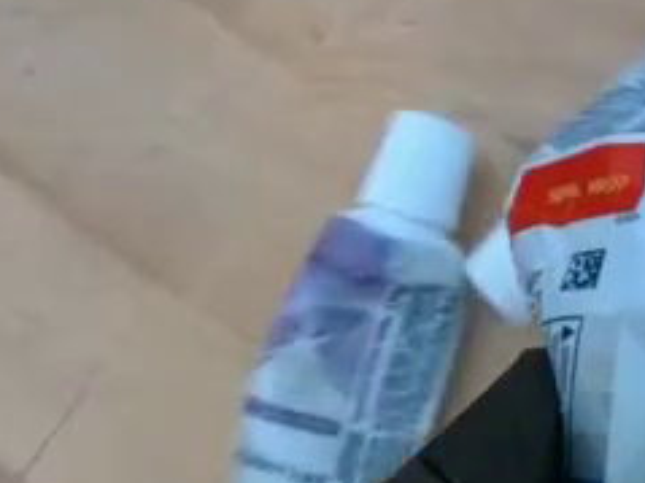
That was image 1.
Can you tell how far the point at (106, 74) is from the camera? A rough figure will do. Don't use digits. twenty centimetres
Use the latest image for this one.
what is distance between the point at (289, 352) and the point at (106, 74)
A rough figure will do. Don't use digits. eight centimetres
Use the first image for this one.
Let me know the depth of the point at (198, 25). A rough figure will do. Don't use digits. nineteen centimetres
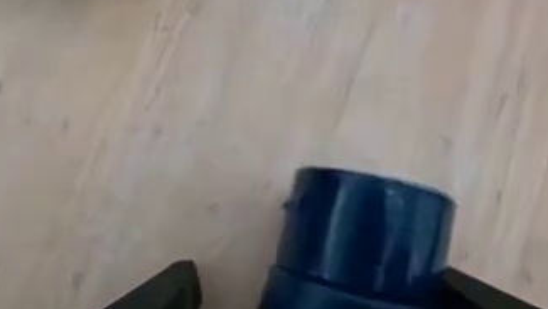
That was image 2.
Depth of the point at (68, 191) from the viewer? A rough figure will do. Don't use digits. ten centimetres
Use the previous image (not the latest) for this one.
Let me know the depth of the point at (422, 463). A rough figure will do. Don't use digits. seven centimetres
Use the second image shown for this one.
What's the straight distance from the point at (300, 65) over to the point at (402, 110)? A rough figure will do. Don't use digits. two centimetres
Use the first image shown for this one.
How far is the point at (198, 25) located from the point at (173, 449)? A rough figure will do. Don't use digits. nine centimetres
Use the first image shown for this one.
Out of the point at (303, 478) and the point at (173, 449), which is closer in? the point at (303, 478)
